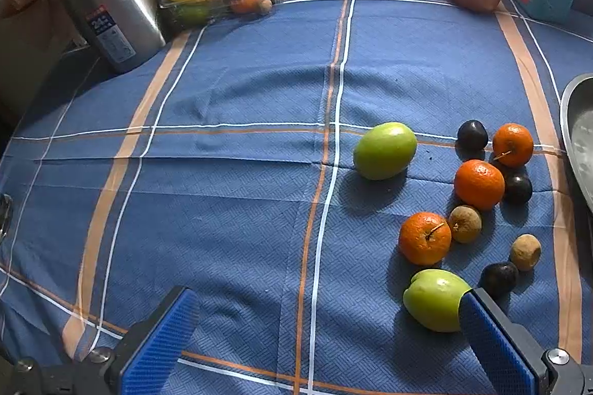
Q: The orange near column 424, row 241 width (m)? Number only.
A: 0.036
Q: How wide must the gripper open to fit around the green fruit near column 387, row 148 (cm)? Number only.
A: 5.1
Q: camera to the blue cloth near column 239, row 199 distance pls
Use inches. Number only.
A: 10.0
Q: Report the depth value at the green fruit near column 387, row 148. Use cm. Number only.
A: 22.3
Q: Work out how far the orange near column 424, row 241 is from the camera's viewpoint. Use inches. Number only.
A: 7.8
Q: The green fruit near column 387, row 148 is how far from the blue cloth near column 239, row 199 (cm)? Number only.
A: 12.6
